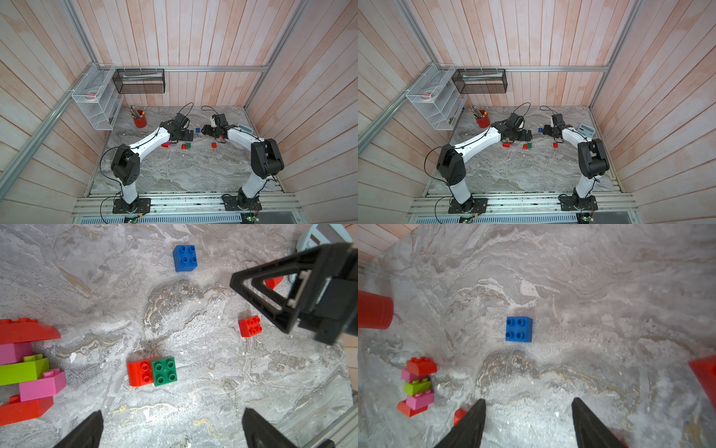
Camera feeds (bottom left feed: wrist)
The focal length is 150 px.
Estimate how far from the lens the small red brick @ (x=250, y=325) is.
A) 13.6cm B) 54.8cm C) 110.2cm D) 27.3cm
D
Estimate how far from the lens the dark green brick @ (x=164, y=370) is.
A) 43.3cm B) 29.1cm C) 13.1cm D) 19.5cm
D
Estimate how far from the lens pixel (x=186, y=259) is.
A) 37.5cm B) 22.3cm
B
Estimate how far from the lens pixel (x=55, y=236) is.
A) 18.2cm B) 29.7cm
A
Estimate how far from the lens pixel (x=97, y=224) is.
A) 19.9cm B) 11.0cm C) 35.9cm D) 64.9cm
A
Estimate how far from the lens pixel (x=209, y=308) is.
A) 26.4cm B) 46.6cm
A
